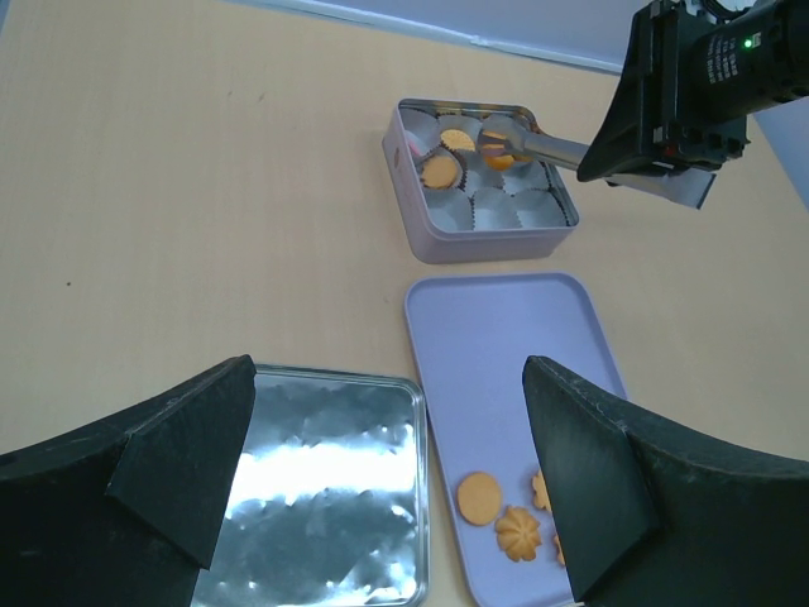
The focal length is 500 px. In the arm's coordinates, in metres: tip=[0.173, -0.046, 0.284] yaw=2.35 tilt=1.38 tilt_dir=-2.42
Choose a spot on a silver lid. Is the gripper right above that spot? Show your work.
Silver lid: pixel (315, 493)
Going straight down, the gripper lands at: (301, 490)
Gap right in the picture ~ 0.011 m
Gap up in the picture ~ -0.002 m
Picture right, in the arm's axes = (cos(yaw), sin(yaw)) = (cos(2.35), sin(2.35)) = (-0.703, 0.711)
Picture up, in the arm's axes = (-sin(yaw), cos(yaw)) = (-0.711, -0.703)
Move = gap right * picture right + gap up * picture up = 0.011 * (-0.703, 0.711) + (-0.002) * (-0.711, -0.703) = (-0.006, 0.009) m
Target = tip + move = (0.173, -0.046) + (-0.006, 0.009) = (0.167, -0.037) m
Distance to move = sqrt((-0.006)**2 + 0.009**2) = 0.011 m
Lined up (within 0.02 m)? 0.011 < 0.02, so yes
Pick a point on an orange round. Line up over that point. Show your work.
Orange round: pixel (441, 171)
Going straight down, the gripper lands at: (301, 490)
Gap right in the picture ~ 0.118 m
Gap up in the picture ~ 0.333 m
Picture right, in the arm's axes = (cos(yaw), sin(yaw)) = (cos(2.35), sin(2.35)) = (-0.703, 0.711)
Picture up, in the arm's axes = (-sin(yaw), cos(yaw)) = (-0.711, -0.703)
Move = gap right * picture right + gap up * picture up = 0.118 * (-0.703, 0.711) + 0.333 * (-0.711, -0.703) = (-0.320, -0.150) m
Target = tip + move = (0.173, -0.046) + (-0.320, -0.150) = (-0.147, -0.196) m
Distance to move = sqrt((-0.320)**2 + (-0.150)**2) = 0.353 m
Already lined up (within 0.02 m)? 0.353 >= 0.02, so no
